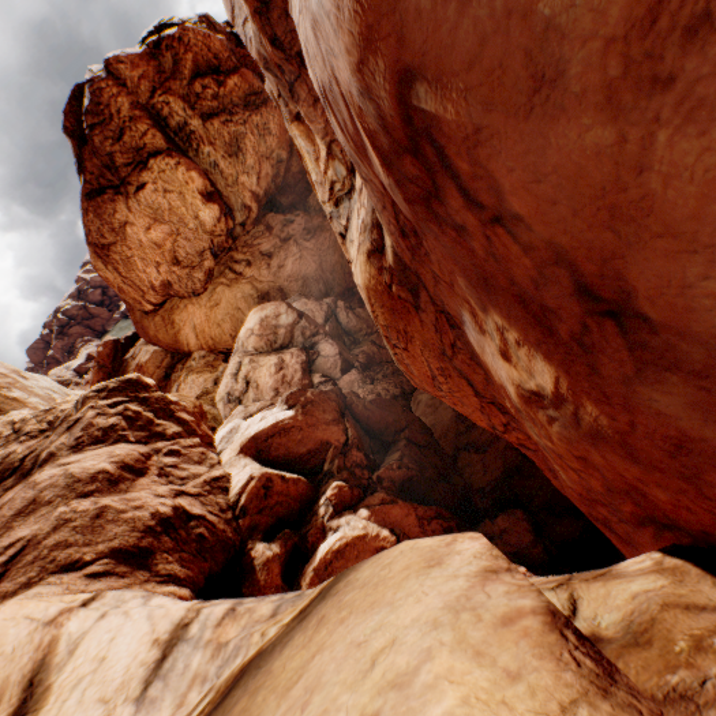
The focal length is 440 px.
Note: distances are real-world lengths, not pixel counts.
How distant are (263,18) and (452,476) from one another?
2125 centimetres

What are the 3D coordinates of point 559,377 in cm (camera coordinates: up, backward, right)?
(-26, -568, 269)

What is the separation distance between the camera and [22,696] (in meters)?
4.33

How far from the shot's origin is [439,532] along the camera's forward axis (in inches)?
716

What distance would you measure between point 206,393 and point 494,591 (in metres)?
37.1

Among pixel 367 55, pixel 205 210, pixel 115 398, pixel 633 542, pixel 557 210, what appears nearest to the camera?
pixel 557 210

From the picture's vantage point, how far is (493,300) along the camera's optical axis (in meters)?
6.73

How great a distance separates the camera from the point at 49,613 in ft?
16.9

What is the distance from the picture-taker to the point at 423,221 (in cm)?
649

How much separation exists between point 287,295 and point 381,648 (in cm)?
3982

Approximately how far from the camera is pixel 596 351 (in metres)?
4.77

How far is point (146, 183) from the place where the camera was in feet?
104

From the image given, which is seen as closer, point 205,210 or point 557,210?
point 557,210

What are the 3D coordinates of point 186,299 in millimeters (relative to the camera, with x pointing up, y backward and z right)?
(5066, -39290, -14984)

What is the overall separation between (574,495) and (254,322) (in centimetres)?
2847

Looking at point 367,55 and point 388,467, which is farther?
point 388,467

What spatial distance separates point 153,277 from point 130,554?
86.2ft

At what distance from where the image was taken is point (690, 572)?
5.23 metres

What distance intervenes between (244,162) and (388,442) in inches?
926

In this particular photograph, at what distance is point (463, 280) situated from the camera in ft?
23.9

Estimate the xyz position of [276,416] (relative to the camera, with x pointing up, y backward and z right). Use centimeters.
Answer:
(-288, -2127, -392)

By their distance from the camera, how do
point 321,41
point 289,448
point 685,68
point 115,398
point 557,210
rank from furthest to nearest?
point 115,398, point 289,448, point 321,41, point 557,210, point 685,68
